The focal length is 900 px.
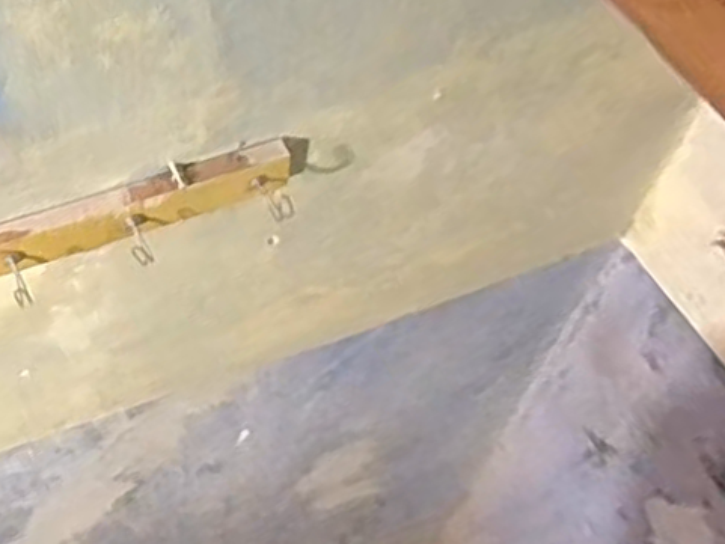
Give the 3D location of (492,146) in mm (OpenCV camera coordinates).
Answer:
(100, -104, 787)

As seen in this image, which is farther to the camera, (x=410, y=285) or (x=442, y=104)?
(x=410, y=285)

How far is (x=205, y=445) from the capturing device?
1.019 meters

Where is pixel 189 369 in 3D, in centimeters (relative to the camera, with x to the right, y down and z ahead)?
(-16.4, 9.4, 85.4)

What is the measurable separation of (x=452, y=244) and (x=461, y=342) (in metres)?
0.272

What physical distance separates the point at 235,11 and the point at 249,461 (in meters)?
0.700

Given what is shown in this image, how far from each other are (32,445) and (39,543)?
0.273 meters

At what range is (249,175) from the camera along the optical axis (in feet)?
2.070

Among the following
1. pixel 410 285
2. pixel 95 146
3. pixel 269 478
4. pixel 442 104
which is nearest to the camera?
pixel 95 146

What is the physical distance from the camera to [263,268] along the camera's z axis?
76.7cm

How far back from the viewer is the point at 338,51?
0.601 meters

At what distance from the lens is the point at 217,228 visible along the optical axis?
0.693 meters

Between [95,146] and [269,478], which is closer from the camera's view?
[95,146]

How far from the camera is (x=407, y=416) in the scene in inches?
47.95

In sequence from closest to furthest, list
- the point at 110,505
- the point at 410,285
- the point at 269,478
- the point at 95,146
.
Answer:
the point at 95,146, the point at 410,285, the point at 110,505, the point at 269,478

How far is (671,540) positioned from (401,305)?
1.556ft

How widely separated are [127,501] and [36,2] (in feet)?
2.432

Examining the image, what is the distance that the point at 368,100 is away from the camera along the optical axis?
0.659 meters

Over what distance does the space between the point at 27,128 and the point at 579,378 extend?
0.877 meters

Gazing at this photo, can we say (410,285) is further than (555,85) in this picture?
Yes

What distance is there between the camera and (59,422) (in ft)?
2.714

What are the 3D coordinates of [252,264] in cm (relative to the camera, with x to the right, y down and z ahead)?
(-9.2, -0.6, 75.2)

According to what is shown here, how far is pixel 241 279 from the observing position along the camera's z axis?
0.766 m
